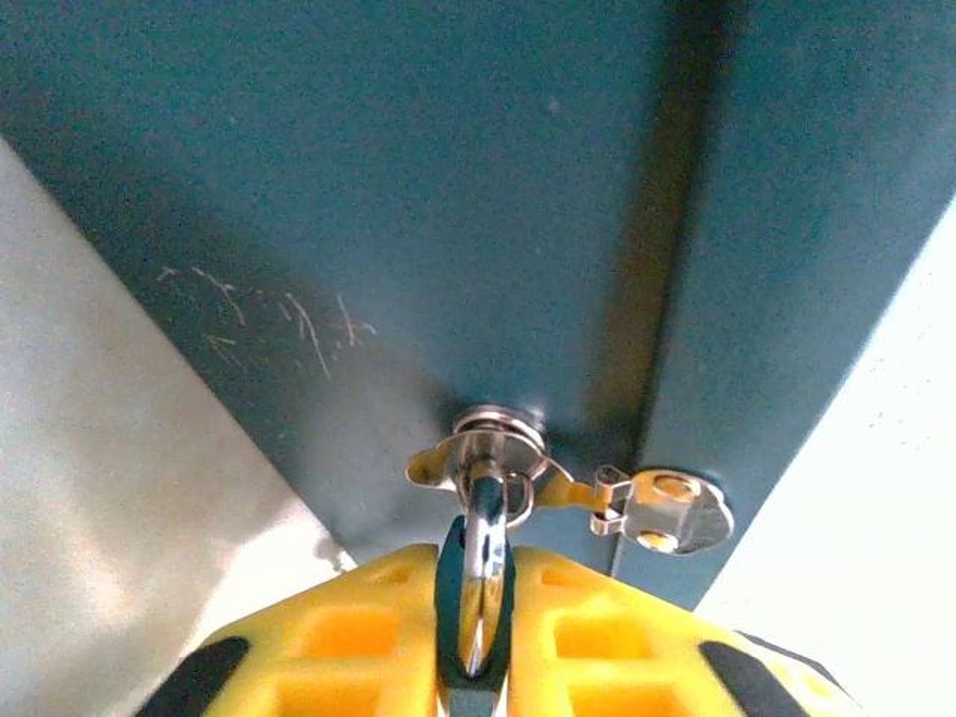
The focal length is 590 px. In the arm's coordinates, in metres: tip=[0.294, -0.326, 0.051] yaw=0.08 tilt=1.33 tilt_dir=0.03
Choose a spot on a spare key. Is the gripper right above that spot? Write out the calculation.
Spare key: pixel (483, 575)
Spot straight below the gripper: (248, 530)
Error right in the picture: about -0.017 m, ignoring height (the point only appears right of the landing spot because of the viewpoint)
Error up in the picture: about 0.021 m, ignoring height (the point only appears below the landing spot because of the viewpoint)
Picture right, in the arm's axes = (cos(yaw), sin(yaw)) = (cos(0.08), sin(0.08)) = (0.997, 0.080)
Picture up, in the arm's axes = (-sin(yaw), cos(yaw)) = (-0.080, 0.997)
Move = error right * picture right + error up * picture up = -0.017 * (0.997, 0.080) + 0.021 * (-0.080, 0.997) = (-0.019, 0.020) m
Target = tip + move = (0.294, -0.326) + (-0.019, 0.020) = (0.275, -0.306) m
Distance to move = sqrt((-0.019)^2 + 0.020^2) = 0.028 m
Lined up (within 0.02 m)? 0.028 >= 0.02, so no
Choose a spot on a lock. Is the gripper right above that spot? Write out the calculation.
Lock: pixel (498, 430)
Spot straight below the gripper: (248, 530)
Error right in the picture: about -0.005 m, ignoring height (the point only appears right of the landing spot because of the viewpoint)
Error up in the picture: about 0.034 m
Picture right, in the arm's axes = (cos(yaw), sin(yaw)) = (cos(0.08), sin(0.08)) = (0.997, 0.080)
Picture up, in the arm's axes = (-sin(yaw), cos(yaw)) = (-0.080, 0.997)
Move = error right * picture right + error up * picture up = -0.005 * (0.997, 0.080) + 0.034 * (-0.080, 0.997) = (-0.008, 0.033) m
Target = tip + move = (0.294, -0.326) + (-0.008, 0.033) = (0.286, -0.293) m
Distance to move = sqrt((-0.008)^2 + 0.033^2) = 0.034 m
Lined up (within 0.02 m)? 0.034 >= 0.02, so no
